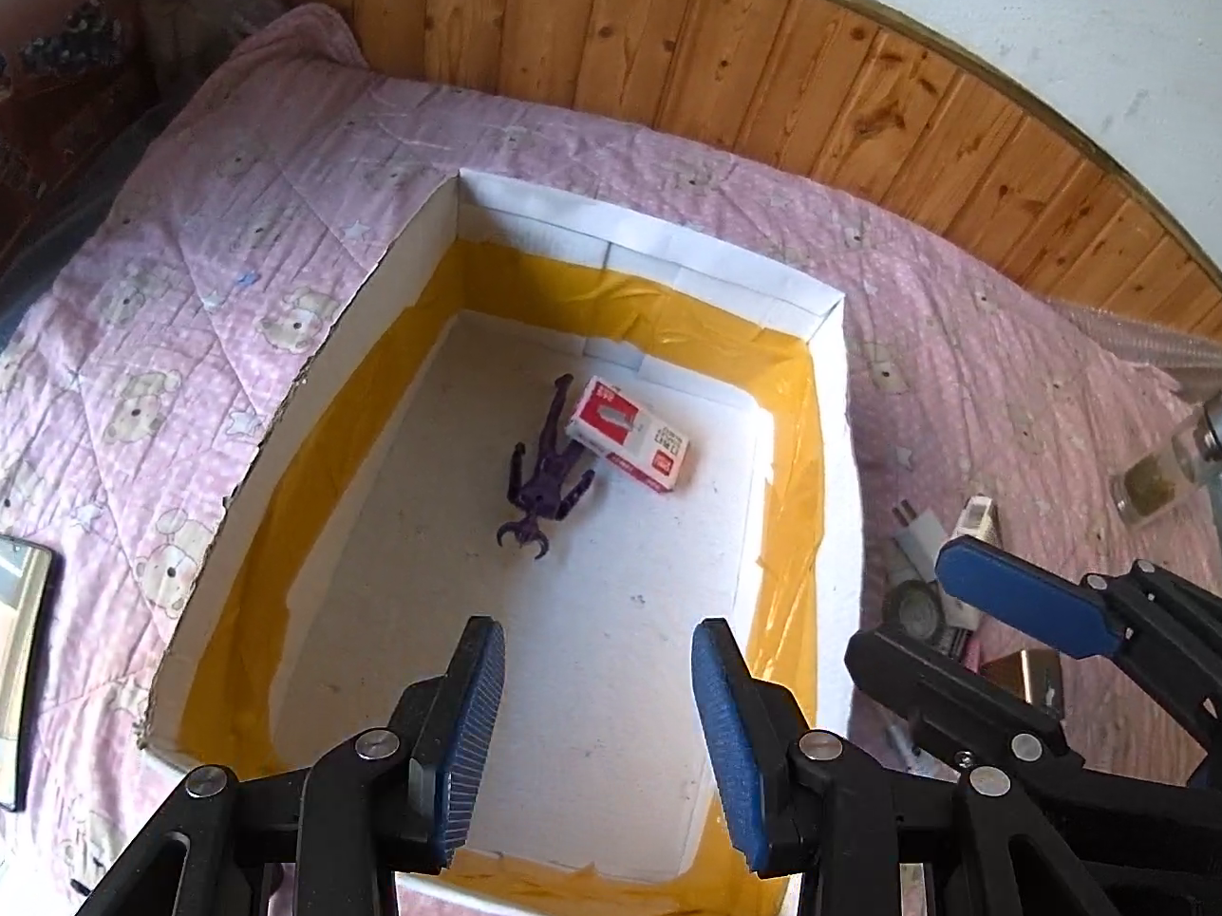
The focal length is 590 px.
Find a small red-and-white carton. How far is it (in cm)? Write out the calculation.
Location: (627, 446)
Endpoints: (577, 402), (682, 467)
Size in the image = sqrt((682 - 577)^2 + (467 - 402)^2) = 123 px
Physical size ≈ 7.2 cm
Distance from the camera = focal length * physical size / size in the image = 590 * 7.2 / 123 = 34.5 cm
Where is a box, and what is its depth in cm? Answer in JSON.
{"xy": [833, 384], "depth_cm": 27.0}
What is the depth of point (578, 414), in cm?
31.7
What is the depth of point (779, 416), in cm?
34.8
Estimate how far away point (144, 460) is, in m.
0.291
